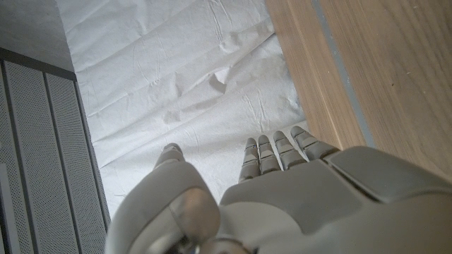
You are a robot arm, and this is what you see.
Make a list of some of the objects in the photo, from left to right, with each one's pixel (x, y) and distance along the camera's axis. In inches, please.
1. gray perforated metal panel: [89, 220], 46.8 in
2. white paper sheet: [205, 77], 23.0 in

